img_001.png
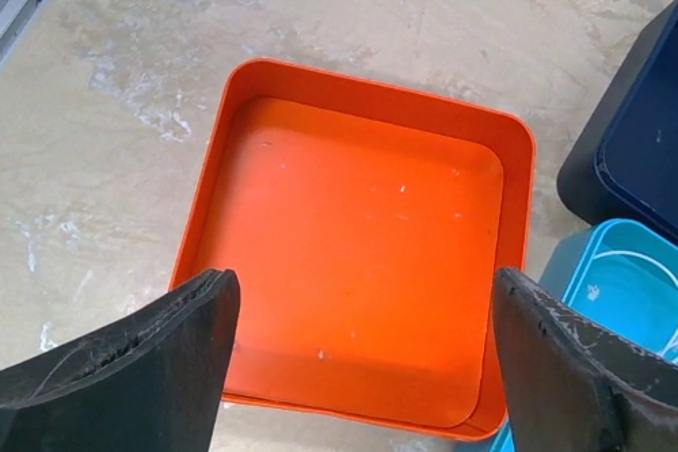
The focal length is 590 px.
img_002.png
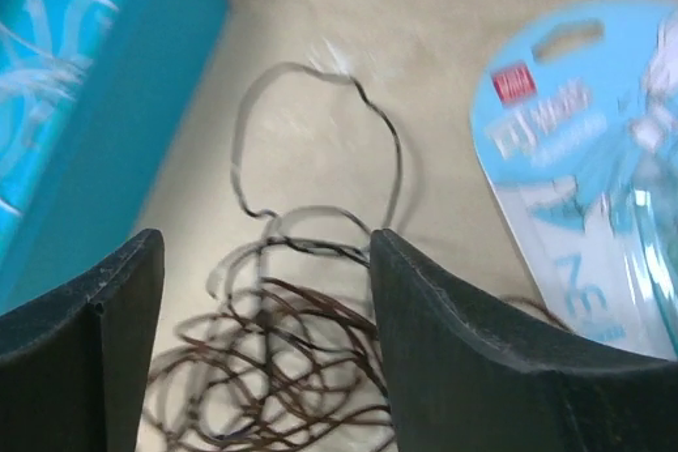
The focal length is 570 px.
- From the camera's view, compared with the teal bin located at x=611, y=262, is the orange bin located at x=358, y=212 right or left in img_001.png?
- Left
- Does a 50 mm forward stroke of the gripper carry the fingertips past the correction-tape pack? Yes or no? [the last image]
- Yes
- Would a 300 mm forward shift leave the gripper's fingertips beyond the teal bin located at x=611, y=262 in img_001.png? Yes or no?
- Yes
